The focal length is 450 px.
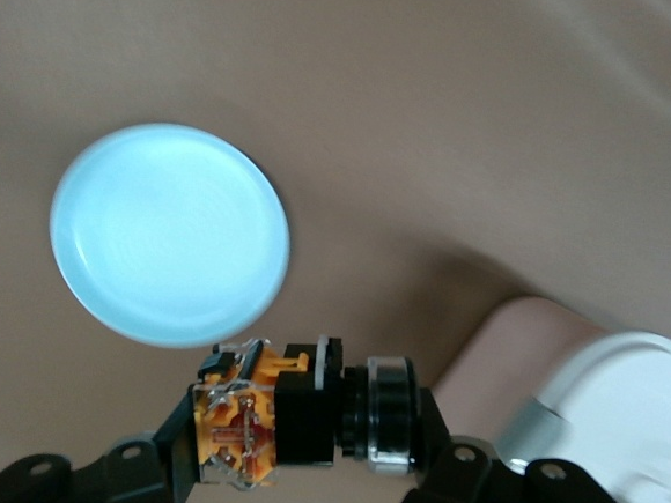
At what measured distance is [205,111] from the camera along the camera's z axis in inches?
14.15

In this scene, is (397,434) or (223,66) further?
(223,66)

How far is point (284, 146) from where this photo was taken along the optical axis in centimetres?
37.6

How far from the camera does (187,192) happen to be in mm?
369

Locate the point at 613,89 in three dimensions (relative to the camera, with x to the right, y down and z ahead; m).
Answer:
(0.255, -0.148, 0.405)

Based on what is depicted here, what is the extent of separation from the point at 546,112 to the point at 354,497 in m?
0.445

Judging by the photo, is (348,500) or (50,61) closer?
(50,61)

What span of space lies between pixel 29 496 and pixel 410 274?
362 millimetres

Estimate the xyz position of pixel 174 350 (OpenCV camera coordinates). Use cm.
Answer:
(-14.9, 9.2, 41.4)

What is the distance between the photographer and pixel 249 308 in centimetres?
40.1

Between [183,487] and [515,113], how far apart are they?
390 millimetres

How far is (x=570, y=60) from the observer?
392 millimetres

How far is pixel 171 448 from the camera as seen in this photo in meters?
0.119

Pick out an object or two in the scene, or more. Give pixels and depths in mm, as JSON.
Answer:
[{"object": "orange switch", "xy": [300, 415], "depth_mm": 127}]

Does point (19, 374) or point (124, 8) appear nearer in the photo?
point (124, 8)

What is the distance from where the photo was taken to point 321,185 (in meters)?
0.391

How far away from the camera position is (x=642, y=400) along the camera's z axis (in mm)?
315

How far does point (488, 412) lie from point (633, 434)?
10.2cm
